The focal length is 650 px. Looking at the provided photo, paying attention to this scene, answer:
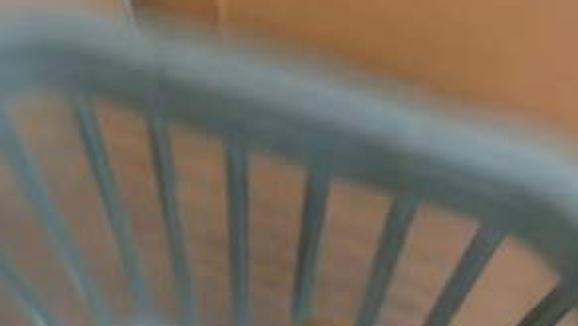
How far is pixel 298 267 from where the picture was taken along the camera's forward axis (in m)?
0.313

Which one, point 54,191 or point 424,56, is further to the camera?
point 424,56

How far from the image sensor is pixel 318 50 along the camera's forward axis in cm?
55.4

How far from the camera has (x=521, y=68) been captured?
47.0 centimetres

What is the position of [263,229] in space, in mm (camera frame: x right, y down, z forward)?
(-12, 31, 304)

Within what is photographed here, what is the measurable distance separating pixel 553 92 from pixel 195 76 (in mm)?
327

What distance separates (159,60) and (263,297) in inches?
6.16

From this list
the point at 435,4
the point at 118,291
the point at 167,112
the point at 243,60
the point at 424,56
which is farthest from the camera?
the point at 424,56

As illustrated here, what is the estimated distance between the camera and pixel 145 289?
40.8 cm

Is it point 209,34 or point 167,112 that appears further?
point 209,34

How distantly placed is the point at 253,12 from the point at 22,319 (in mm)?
306

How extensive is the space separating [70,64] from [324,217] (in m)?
0.123

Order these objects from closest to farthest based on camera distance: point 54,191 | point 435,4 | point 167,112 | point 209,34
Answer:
point 167,112 < point 54,191 < point 435,4 < point 209,34

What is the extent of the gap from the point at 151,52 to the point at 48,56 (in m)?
0.051

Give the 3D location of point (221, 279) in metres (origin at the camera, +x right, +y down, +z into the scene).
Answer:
(-0.037, 0.065, 0.361)

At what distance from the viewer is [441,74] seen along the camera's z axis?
1.672 ft

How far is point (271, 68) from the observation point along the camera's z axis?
240 millimetres

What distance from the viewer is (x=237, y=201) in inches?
11.67

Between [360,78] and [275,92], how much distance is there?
32.9cm

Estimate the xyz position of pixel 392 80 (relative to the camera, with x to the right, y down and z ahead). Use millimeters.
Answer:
(88, -69, 542)

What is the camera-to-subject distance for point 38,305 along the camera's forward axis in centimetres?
37.7

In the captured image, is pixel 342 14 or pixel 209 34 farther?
pixel 209 34

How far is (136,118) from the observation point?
0.281 metres
